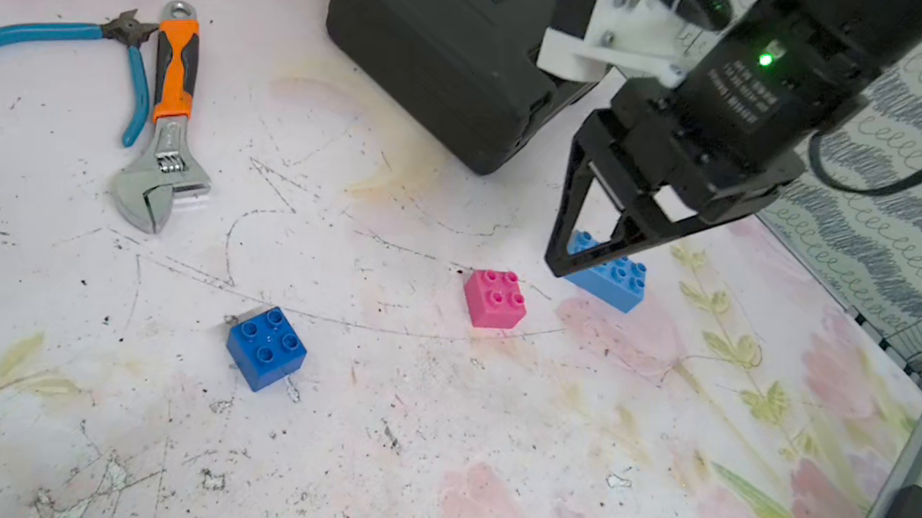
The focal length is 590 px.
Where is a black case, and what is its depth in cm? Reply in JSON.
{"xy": [446, 32], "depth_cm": 44.5}
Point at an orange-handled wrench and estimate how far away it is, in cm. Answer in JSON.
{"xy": [172, 78], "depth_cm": 40.0}
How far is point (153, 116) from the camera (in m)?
0.384
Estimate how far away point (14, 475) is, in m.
0.270
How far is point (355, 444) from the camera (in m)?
0.332
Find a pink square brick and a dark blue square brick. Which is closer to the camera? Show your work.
Pink square brick: pixel (495, 298), depth ≈ 39.3 cm
Dark blue square brick: pixel (266, 348), depth ≈ 31.7 cm
Compare the depths: 31.7 < 39.3
Answer: dark blue square brick
